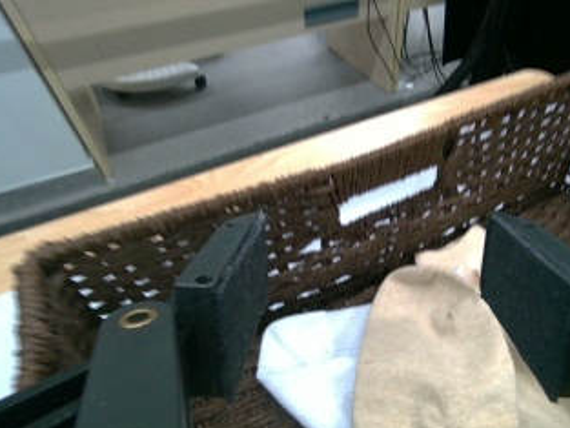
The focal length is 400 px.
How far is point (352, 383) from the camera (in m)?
0.22
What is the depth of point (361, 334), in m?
0.25
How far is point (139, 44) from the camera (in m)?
1.19
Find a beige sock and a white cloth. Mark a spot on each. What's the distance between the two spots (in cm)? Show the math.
Beige sock: at (436, 374), depth ≈ 20.2 cm
White cloth: at (310, 341), depth ≈ 24.5 cm
Gap across the image ≈ 6.7 cm
Depth gap = 24.5 − 20.2 = 4.3 cm
Straight-line distance = √(gap across the image² + depth gap²) = √(6.7² + 4.3²) = 8.0 cm
